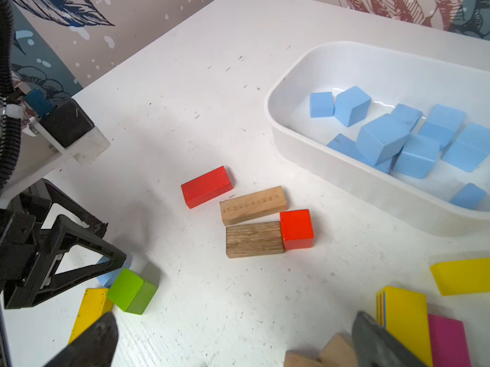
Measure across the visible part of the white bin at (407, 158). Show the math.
Actual size ~ 17.0 cm
Opposite edges: (394, 215), (430, 59)
Apparent size = sqrt((430 - 394)**2 + (215 - 59)**2) = 160 px
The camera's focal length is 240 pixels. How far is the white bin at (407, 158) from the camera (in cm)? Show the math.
Distance from the camera = focal length * actual size / apparent size = 240 * 17.0 / 160 = 25.5 cm
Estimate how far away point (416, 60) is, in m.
0.264
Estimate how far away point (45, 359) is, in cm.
24.4
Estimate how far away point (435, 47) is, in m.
0.355
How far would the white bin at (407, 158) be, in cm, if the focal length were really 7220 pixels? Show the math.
Distance from the camera = focal length * actual size / apparent size = 7220 * 17.0 / 160 = 767.1 cm
